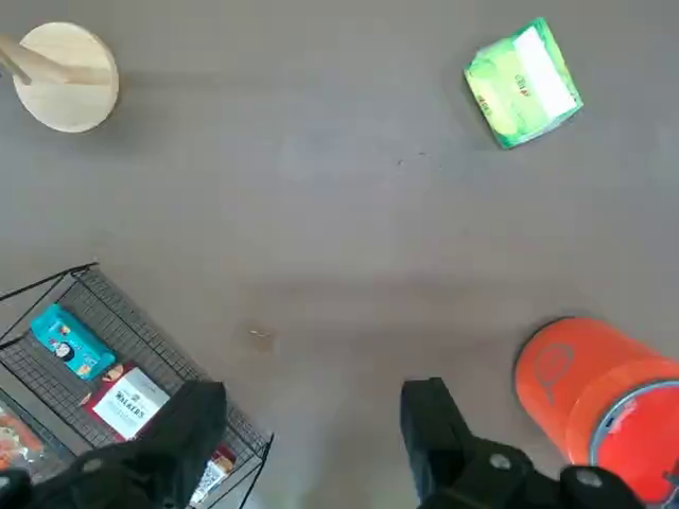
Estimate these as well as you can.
**Question:** Determine whether the spot at pixel x=541, y=156 is located at a distance greater than 1 m from the camera.
**Answer:** nope

**Question:** Which is nearer to the camera, would you say: the spot at pixel x=657, y=49 or the spot at pixel x=57, y=372? Answer in a sentence.
**Answer:** Between the spot at pixel x=657, y=49 and the spot at pixel x=57, y=372, the one closer to the camera is the spot at pixel x=657, y=49.

**Question:** Let me know the depth of the spot at pixel x=213, y=481. Answer in a sentence.
**Answer:** Along the camera's viewing axis, the spot at pixel x=213, y=481 is 0.618 m out.

**Question:** Say the depth of the spot at pixel x=80, y=113. Answer in a sentence.
**Answer:** From the look of it, the spot at pixel x=80, y=113 is 0.599 m from the camera.

**Question:** Report the depth value at the spot at pixel x=467, y=343. Answer in a sentence.
**Answer:** The image puts the spot at pixel x=467, y=343 at a depth of 0.636 m.

